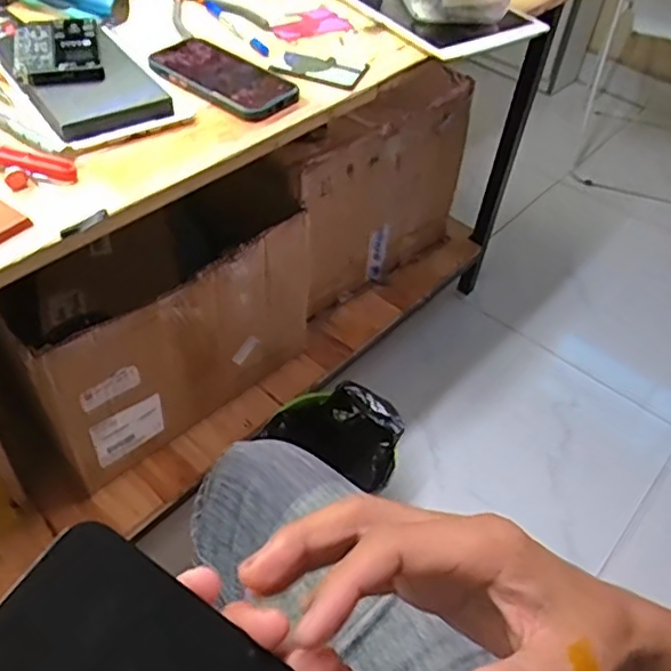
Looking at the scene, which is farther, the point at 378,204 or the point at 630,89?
the point at 630,89

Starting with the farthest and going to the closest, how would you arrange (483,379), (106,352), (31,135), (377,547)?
(483,379), (106,352), (31,135), (377,547)

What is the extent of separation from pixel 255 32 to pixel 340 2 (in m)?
0.121

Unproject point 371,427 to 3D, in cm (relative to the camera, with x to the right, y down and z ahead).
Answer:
(5.4, 13.9, 100.0)

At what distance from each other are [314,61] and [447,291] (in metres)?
0.827

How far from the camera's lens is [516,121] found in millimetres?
1139

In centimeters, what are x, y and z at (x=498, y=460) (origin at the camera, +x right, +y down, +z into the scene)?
(29.8, 22.9, 121.1)

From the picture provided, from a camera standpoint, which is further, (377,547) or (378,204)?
(378,204)

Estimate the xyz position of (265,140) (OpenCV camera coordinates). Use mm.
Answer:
(-63, -174, 591)

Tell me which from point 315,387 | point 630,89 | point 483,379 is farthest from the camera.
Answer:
point 630,89

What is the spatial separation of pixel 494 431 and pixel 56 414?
2.498 ft

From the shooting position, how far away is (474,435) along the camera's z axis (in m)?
1.212

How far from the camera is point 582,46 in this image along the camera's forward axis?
1.687m

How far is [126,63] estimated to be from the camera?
1.976 feet

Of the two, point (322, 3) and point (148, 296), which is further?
point (148, 296)

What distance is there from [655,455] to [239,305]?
0.813 m

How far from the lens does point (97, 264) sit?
95.3cm

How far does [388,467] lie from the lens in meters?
0.953

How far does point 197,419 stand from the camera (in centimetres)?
101.3

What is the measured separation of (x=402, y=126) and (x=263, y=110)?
457 mm

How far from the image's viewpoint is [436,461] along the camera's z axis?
1.173 m

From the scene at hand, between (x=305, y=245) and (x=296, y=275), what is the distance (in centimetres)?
5.1

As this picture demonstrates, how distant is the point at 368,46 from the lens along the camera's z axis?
2.288 ft
